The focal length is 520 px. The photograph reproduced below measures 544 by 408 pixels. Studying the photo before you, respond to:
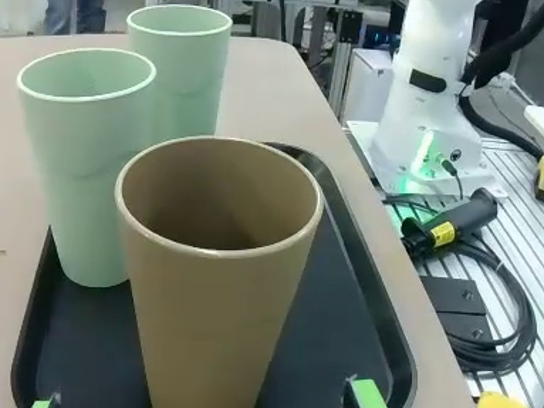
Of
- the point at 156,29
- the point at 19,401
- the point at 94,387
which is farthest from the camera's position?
the point at 156,29

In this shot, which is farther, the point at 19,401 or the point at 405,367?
the point at 405,367

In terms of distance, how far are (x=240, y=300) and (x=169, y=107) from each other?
0.255m

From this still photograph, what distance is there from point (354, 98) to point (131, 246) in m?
2.203

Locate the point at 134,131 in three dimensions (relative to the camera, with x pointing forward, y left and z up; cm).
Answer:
(29.8, 8.2, 4.4)

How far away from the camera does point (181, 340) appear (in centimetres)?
21.4

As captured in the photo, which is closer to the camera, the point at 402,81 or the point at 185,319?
the point at 185,319

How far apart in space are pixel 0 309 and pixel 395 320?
0.289m

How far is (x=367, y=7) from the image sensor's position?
2.408 meters

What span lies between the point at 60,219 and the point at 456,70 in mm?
637

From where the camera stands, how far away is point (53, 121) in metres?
0.270

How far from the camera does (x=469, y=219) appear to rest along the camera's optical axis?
0.698 metres

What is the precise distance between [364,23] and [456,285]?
216.6 centimetres

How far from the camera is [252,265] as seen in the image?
0.184 meters

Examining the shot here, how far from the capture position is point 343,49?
2.348 m

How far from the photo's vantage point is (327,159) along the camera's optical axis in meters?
0.564

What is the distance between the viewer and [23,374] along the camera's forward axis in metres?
0.281

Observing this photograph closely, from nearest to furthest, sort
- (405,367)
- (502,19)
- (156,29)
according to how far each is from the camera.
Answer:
(405,367) < (156,29) < (502,19)

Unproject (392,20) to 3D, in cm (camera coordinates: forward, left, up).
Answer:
(258.5, -65.6, 97.0)

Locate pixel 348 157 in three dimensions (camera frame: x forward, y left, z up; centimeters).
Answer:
(57.3, -8.6, 5.3)

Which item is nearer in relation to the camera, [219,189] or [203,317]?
[203,317]

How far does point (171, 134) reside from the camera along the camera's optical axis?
0.431 m

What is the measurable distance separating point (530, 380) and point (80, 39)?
2.775 ft
